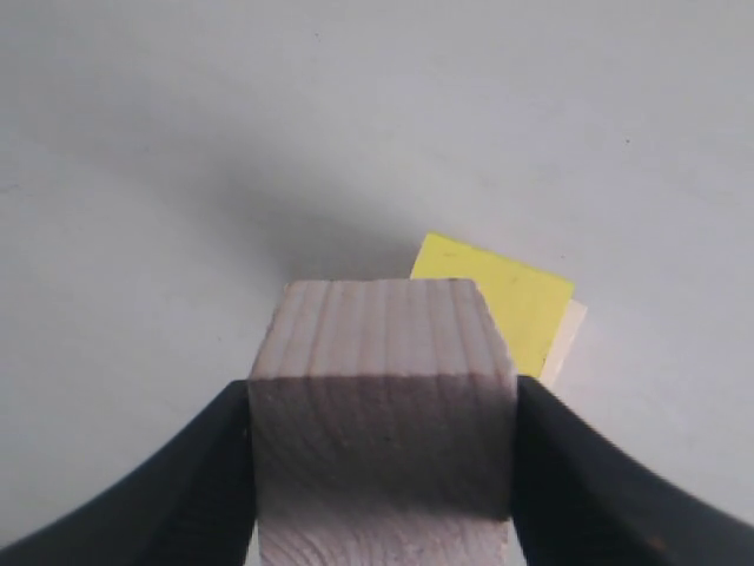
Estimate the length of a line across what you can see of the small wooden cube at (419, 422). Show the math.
Actual size ≈ 4.6 cm
Endpoints: (252, 422), (513, 422)
Size in the image = 513 - 252 = 261 px
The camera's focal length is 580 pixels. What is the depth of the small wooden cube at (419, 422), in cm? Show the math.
Distance from the camera = focal length · actual size / size in the image = 580 · 4.6 / 261 = 10.2 cm
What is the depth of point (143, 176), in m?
0.434
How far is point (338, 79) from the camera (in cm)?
40.3
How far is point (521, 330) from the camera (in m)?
0.226
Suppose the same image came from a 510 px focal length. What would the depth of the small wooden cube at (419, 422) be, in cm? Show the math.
Distance from the camera = focal length · actual size / size in the image = 510 · 4.6 / 261 = 9.0 cm
